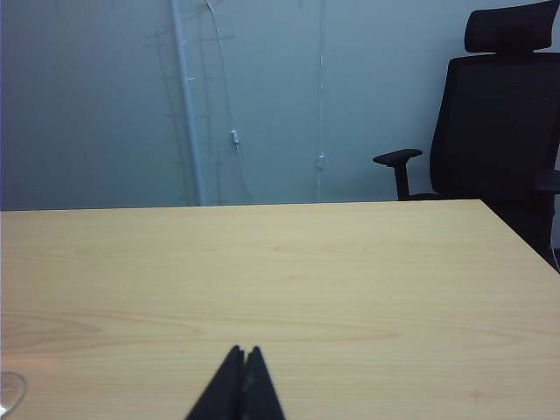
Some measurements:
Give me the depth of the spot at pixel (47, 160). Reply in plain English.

Estimated at 1.92 m.

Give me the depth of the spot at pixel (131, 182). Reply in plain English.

Estimated at 1.93 m.

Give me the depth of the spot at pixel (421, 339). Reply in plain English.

Estimated at 0.37 m.

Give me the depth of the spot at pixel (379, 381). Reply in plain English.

Estimated at 0.33 m.

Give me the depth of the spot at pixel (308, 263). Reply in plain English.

Estimated at 0.52 m.

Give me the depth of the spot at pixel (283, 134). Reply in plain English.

Estimated at 1.77 m.

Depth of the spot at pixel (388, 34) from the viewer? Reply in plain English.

Maybe 1.58 m.

